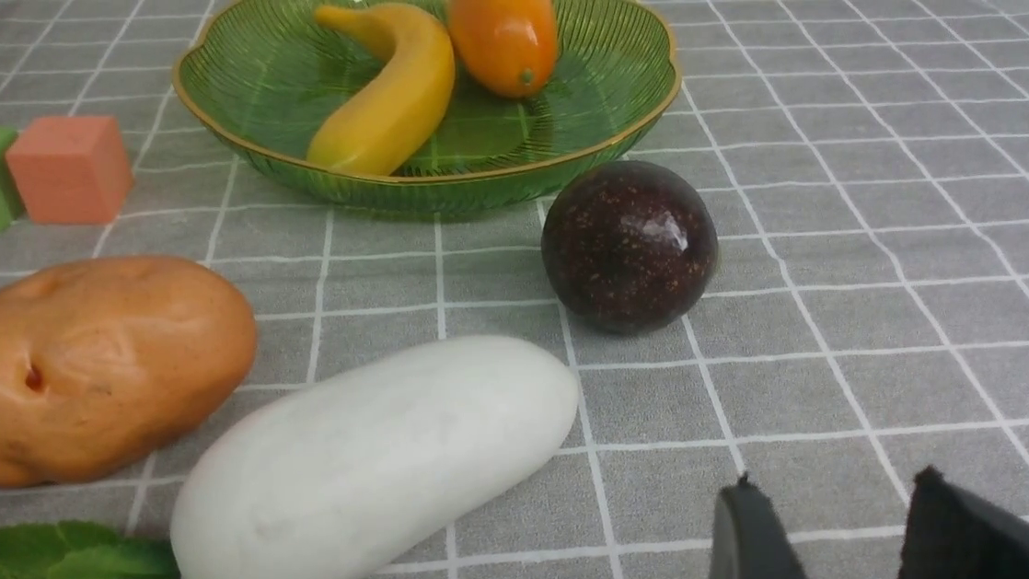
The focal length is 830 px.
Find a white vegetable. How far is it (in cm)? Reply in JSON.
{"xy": [375, 469], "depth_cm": 22.3}
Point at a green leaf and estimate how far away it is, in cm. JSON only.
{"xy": [63, 575], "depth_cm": 21.4}
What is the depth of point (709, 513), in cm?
26.3
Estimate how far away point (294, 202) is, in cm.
39.4
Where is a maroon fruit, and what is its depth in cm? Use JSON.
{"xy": [629, 243], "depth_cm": 29.3}
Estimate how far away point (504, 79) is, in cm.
44.3
